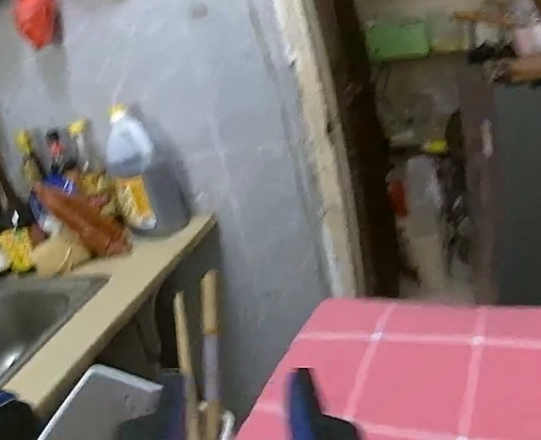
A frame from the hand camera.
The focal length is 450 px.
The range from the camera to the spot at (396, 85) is 73.9 inches.
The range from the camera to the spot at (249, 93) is 29.6 inches.
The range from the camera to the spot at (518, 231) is 42.1 inches.
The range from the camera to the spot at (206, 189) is 33.5 inches.
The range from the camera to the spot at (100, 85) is 32.2 inches.
